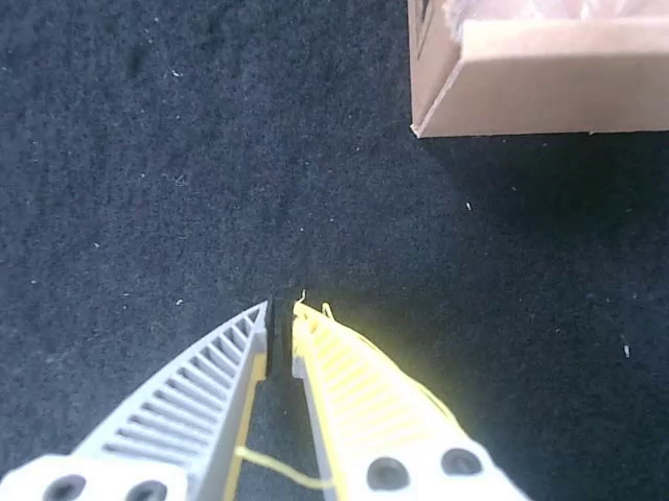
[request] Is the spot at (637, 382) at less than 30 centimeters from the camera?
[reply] yes
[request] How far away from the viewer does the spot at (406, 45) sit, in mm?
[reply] about 144 millimeters
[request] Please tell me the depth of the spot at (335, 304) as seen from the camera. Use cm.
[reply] about 13.8 centimeters
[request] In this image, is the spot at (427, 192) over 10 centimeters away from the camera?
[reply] yes
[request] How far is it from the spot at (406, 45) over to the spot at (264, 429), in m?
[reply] about 0.121 meters
